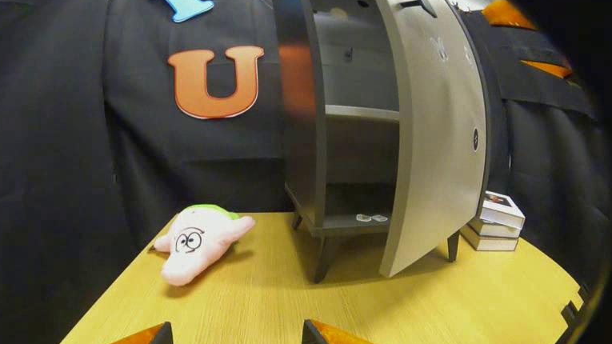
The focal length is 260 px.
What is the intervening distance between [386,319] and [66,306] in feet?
2.86

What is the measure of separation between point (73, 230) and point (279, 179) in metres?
0.68

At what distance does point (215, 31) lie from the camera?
74.3 centimetres

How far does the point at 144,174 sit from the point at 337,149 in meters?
0.62

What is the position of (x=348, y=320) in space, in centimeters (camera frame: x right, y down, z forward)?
(7.8, 24.5, 31.8)

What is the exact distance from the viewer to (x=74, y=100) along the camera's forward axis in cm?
51.1

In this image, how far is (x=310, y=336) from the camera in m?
0.11

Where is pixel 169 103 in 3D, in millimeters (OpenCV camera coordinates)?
(-423, -274, 715)

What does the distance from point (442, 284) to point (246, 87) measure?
2.615ft

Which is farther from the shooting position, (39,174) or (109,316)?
(39,174)

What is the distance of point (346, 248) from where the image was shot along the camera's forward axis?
0.56m

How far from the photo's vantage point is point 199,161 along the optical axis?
0.75m

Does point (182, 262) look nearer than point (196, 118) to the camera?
Yes

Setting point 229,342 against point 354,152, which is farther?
point 354,152

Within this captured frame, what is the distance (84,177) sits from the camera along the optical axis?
0.55m

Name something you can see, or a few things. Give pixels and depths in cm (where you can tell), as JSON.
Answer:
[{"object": "pink plush toy", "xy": [197, 242], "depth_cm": 40.8}, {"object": "wooden table", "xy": [453, 309]}, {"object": "grey cabinet", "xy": [302, 126], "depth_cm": 45.3}]

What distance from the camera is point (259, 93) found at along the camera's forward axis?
0.77 meters

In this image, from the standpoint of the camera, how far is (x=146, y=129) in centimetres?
70.0
